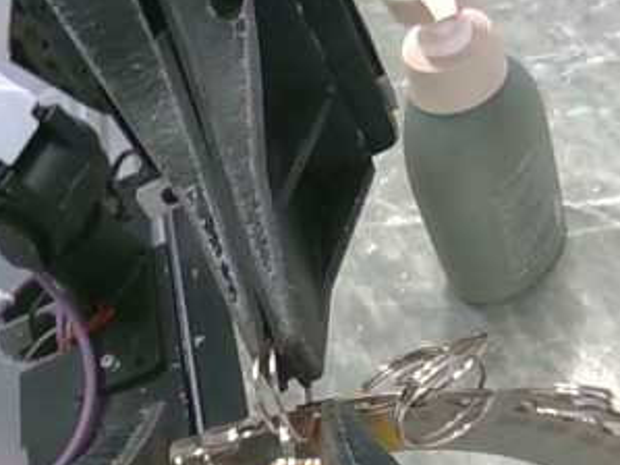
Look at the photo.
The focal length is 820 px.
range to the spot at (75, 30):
18 cm
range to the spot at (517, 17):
63 cm
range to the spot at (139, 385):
54 cm
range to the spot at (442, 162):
40 cm
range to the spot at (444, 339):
48 cm
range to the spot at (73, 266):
55 cm
